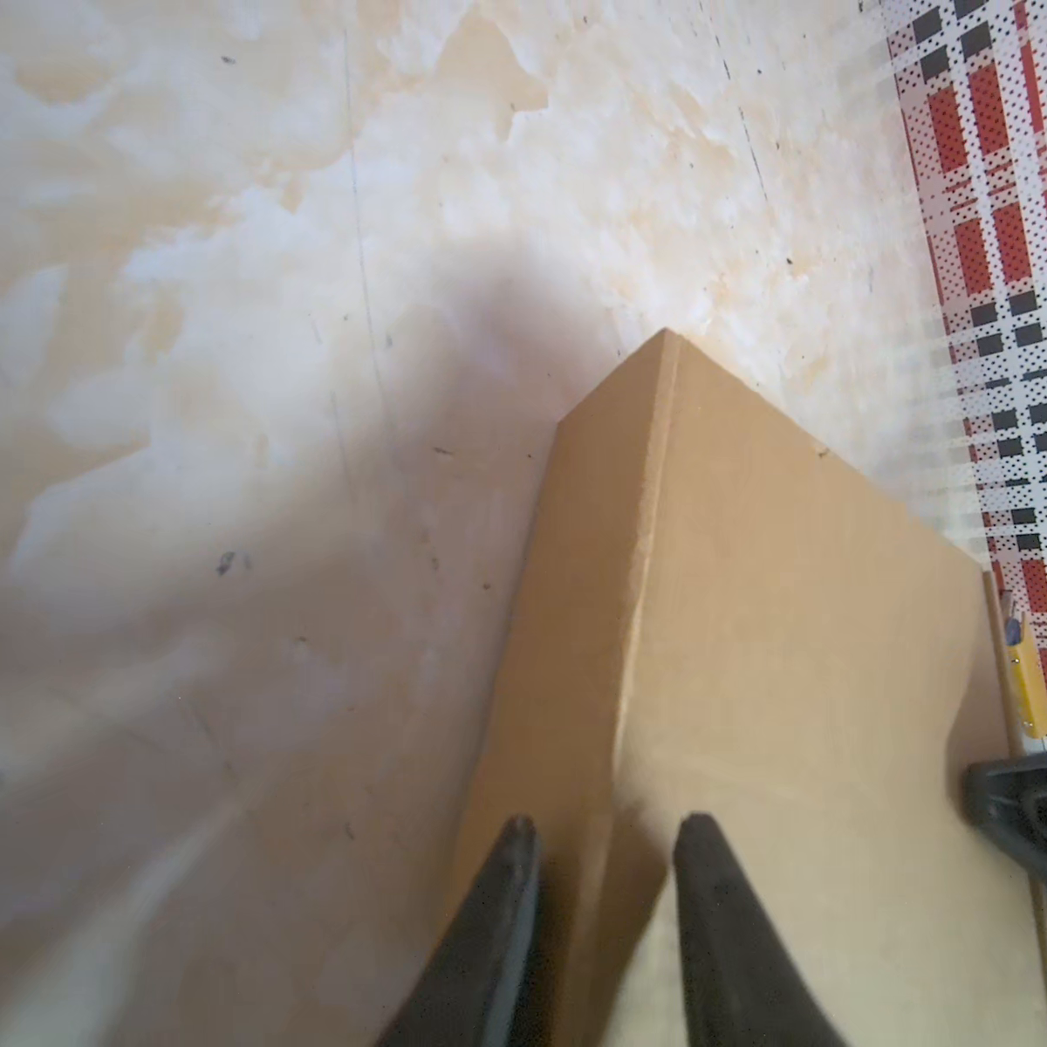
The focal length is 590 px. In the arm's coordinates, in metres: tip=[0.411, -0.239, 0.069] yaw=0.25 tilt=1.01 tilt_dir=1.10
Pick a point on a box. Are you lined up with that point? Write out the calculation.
Box: at (752, 667)
Spot straight below the gripper: (605, 858)
Offset right in the image ≈ 0.038 m
Offset up in the image ≈ 0.027 m
Image right, in the arm's axes = (cos(yaw), sin(yaw)) = (cos(0.25), sin(0.25)) = (0.969, 0.247)
Image up, in the arm's axes = (-sin(yaw), cos(yaw)) = (-0.247, 0.969)
Move = offset right × image right + offset up × image up = 0.038 × (0.969, 0.247) + 0.027 × (-0.247, 0.969) = (0.030, 0.036) m
Target = tip + move = (0.411, -0.239) + (0.030, 0.036) = (0.441, -0.203) m
Length of the move = √(0.030² + 0.036²) = 0.047 m
Lined up (within 0.02 m)? 0.047 ≥ 0.02, so no
